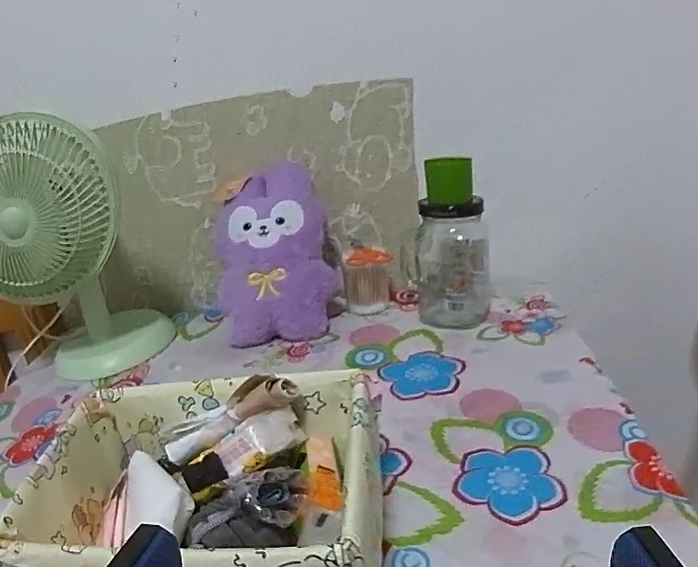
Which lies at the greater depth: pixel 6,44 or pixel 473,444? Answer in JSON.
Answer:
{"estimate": "pixel 6,44"}
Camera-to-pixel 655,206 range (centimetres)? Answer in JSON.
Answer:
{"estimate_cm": 67.8}
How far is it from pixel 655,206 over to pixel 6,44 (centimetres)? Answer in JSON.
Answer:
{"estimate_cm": 96.9}
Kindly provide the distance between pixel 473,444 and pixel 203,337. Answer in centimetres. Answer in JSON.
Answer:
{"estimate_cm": 38.6}
